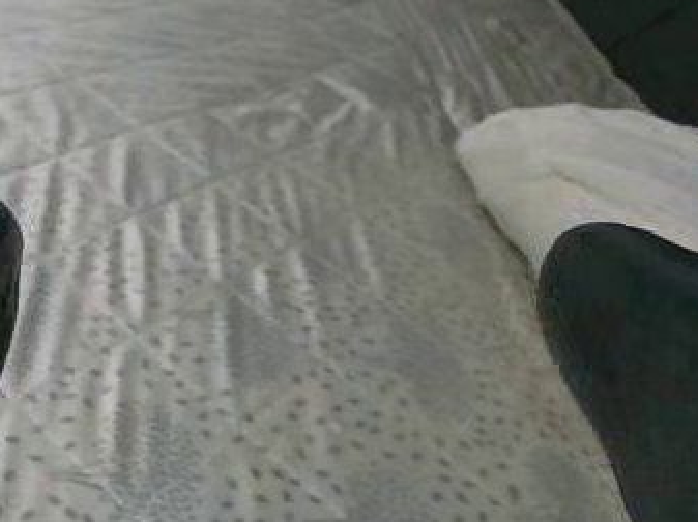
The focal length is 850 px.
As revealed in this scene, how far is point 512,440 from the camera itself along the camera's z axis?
2.167 feet

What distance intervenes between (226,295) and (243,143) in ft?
0.725

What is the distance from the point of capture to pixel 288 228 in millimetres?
754

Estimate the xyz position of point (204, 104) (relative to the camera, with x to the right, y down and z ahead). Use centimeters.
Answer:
(-15.3, -16.4, 86.0)

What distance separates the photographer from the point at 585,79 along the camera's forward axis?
1.238m

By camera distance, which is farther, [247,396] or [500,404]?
[500,404]

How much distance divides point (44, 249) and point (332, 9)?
2.171 feet

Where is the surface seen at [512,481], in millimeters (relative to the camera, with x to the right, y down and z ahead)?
(113, 155, 628)

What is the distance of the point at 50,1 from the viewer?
0.913 meters

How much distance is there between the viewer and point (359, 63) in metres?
1.052

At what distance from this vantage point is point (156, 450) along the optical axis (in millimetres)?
534

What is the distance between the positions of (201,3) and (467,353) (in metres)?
0.586

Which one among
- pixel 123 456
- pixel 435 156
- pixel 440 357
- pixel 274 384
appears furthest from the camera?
pixel 435 156

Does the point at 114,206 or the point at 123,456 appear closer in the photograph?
the point at 123,456

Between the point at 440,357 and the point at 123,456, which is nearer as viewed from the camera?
the point at 123,456

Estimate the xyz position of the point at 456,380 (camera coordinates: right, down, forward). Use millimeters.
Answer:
(82, 93, 687)

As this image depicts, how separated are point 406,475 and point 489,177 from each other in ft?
1.170

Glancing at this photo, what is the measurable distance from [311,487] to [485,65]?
2.519 feet

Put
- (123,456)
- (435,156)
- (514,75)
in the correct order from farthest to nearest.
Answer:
(514,75) → (435,156) → (123,456)

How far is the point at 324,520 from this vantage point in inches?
21.39

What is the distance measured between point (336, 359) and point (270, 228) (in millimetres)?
151

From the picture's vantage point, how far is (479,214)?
886 mm

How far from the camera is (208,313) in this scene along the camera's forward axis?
2.097ft
